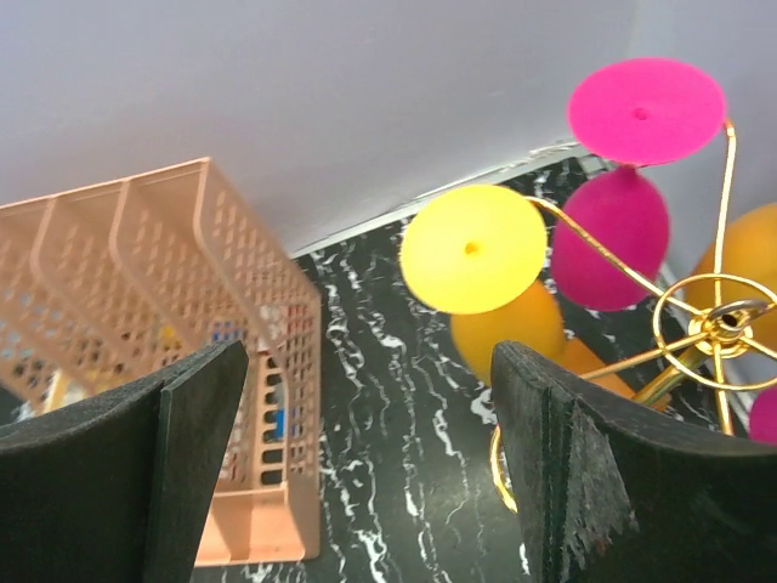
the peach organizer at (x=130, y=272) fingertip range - 34.1 centimetres
